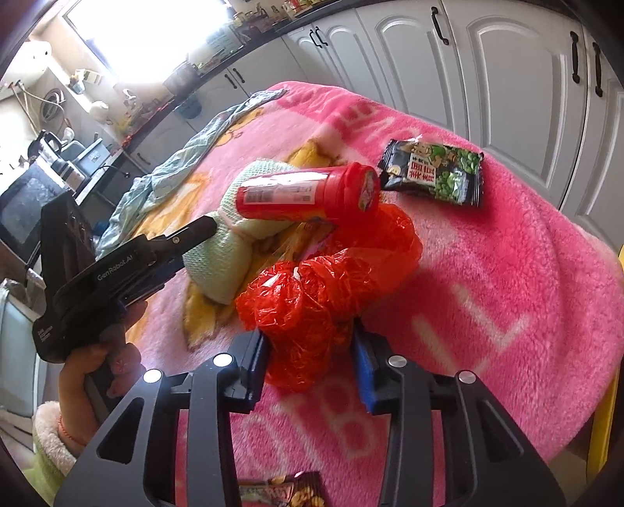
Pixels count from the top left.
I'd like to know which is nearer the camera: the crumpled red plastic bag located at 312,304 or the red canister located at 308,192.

the crumpled red plastic bag

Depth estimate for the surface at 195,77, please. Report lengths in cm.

109.9cm

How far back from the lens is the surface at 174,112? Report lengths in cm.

113.0cm

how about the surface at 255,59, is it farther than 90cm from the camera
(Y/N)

Y

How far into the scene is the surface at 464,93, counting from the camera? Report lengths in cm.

49.0cm

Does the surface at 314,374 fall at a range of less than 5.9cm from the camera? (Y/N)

N

